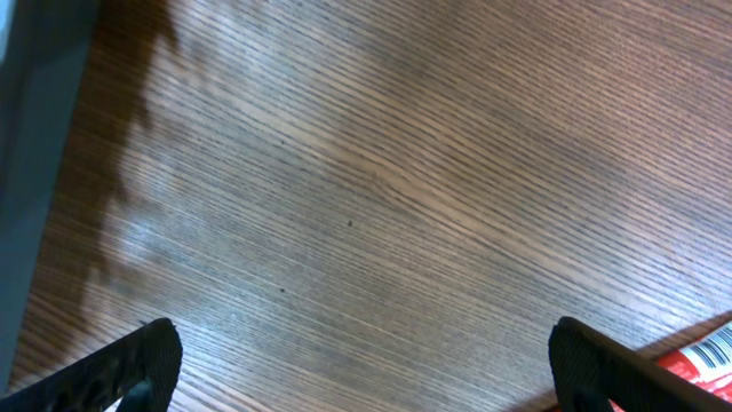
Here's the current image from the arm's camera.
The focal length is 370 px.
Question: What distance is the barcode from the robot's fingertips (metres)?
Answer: The separation between the fingertips and the barcode measures 0.163 m.

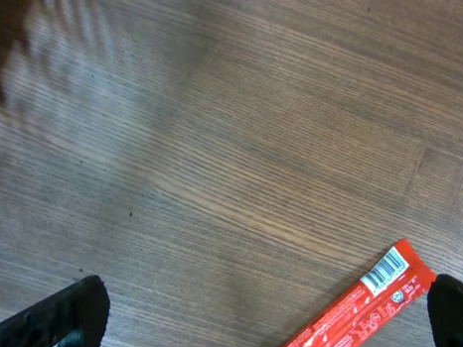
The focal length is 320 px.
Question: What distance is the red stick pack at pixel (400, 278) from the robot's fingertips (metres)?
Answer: The separation between the fingertips and the red stick pack measures 0.148 m.

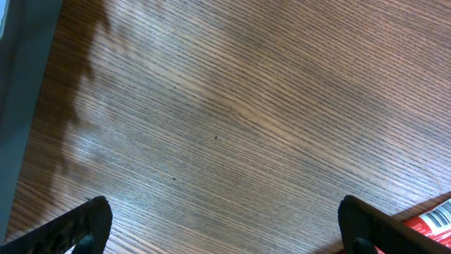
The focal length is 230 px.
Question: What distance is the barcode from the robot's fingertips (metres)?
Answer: The separation between the fingertips and the barcode measures 0.163 m.

